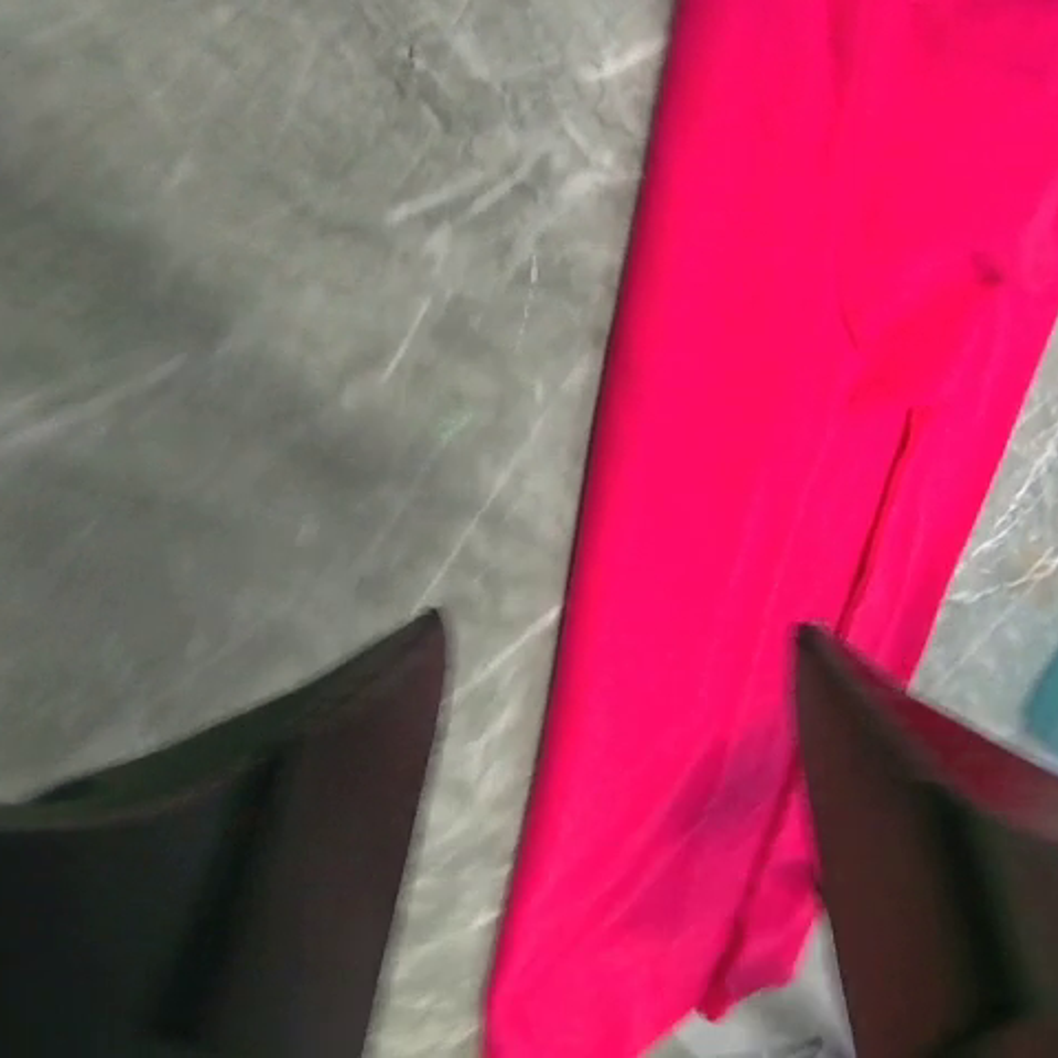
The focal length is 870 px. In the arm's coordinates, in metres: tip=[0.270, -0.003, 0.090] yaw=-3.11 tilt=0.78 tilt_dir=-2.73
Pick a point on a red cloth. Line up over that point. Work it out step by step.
Red cloth: at (878, 175)
Spot straight below the gripper: (384, 453)
Gap right in the picture ~ 0.163 m
Gap up in the picture ~ 0.040 m
Picture right, in the arm's axes = (cos(yaw), sin(yaw)) = (cos(-3.11), sin(-3.11)) = (-1.000, -0.032)
Picture up, in the arm's axes = (-sin(yaw), cos(yaw)) = (0.032, -1.000)
Move = gap right * picture right + gap up * picture up = 0.163 * (-1.000, -0.032) + 0.040 * (0.032, -1.000) = (-0.162, -0.045) m
New position = tip + move = (0.270, -0.003) + (-0.162, -0.045) = (0.108, -0.048) m
Length of the move = sqrt((-0.162)**2 + (-0.045)**2) = 0.168 m
Lined up before the move (within 0.02 m)? 0.168 >= 0.02, so no
